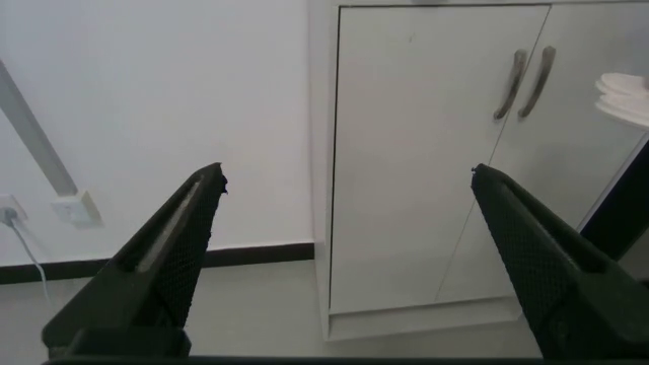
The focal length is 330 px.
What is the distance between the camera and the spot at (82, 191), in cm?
about 60.9 centimetres

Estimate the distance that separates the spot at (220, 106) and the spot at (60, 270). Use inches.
about 21.0 inches

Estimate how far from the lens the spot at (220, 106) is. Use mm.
about 551 millimetres

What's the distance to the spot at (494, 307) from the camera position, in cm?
about 72.9 centimetres

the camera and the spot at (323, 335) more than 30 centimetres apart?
yes

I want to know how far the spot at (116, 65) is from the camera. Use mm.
about 493 millimetres

